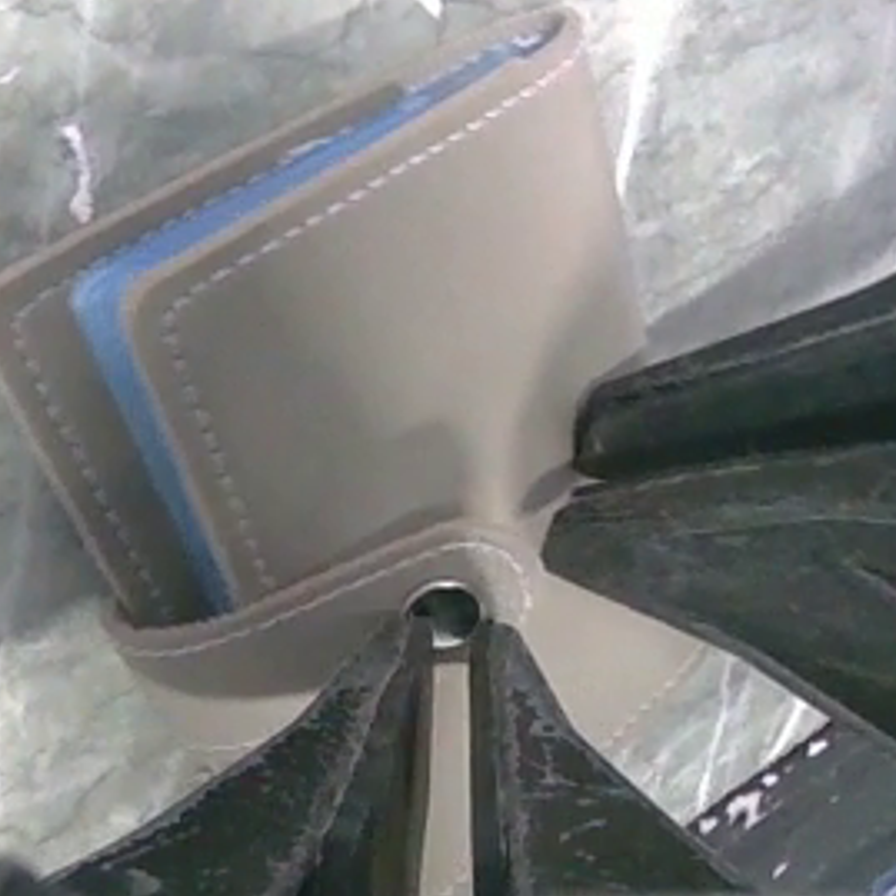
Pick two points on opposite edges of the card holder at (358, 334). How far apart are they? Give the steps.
Physical size ≈ 7.7 cm
Edges: (109, 579), (640, 340)
Apparent size = √((640 - 109)² + (579 - 340)²) = 582 px
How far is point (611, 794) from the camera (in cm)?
9.3
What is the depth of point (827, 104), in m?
0.208
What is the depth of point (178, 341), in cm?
13.2
